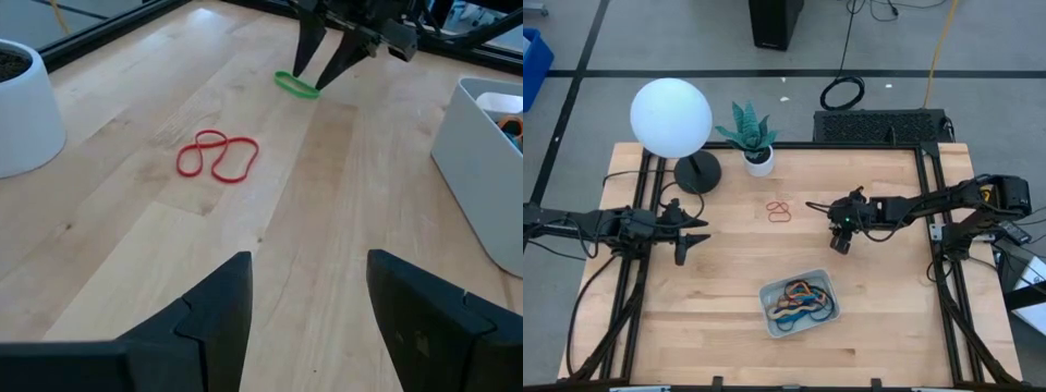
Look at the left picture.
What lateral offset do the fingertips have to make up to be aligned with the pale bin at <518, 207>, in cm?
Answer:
16.5 cm to the right.
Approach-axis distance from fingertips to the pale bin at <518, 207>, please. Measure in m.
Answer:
Roughly 0.140 m.
